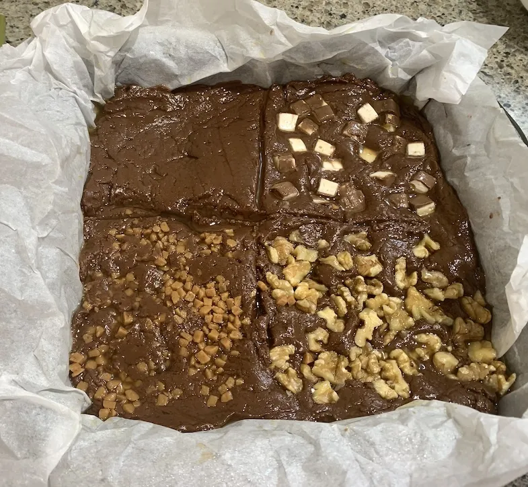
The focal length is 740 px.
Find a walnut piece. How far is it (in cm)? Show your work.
Pixel: (424, 308)
Edges: (406, 296), (450, 325)
Size in pixels = sqrt((450 - 406)^2 + (325 - 296)^2) = 53 px
Actual size: about 2.7 cm
Distance = focal length * actual size / size in pixels = 740 * 2.7 / 53 = 37.7 cm
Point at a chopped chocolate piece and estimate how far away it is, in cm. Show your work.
Pixel: (351, 200)
Edges: (344, 184), (358, 212)
Size in pixels = sqrt((358 - 344)^2 + (212 - 184)^2) = 31 px
Actual size: about 1.7 cm
Distance = focal length * actual size / size in pixels = 740 * 1.7 / 31 = 40.6 cm
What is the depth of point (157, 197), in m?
0.406
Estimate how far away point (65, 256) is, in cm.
37.7
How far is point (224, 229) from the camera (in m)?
0.401
